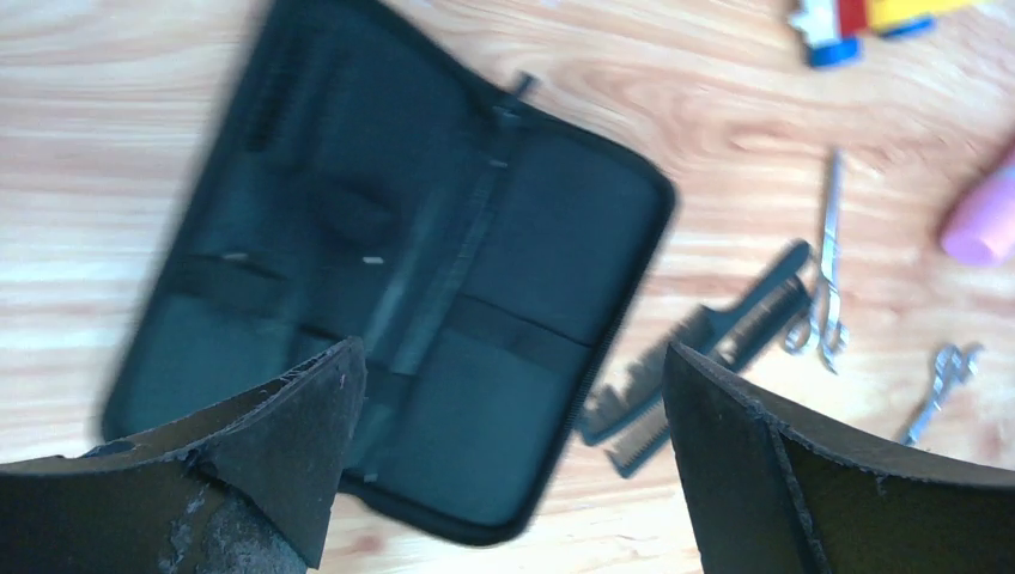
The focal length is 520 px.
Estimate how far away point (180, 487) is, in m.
0.07
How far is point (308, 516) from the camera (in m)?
0.11
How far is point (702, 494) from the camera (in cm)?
11.7
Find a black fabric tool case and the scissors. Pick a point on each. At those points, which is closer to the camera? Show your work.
Black fabric tool case: pixel (417, 220), depth ≈ 24.3 cm
Scissors: pixel (819, 331), depth ≈ 37.9 cm
Depths: 24.3 < 37.9
Closer: black fabric tool case
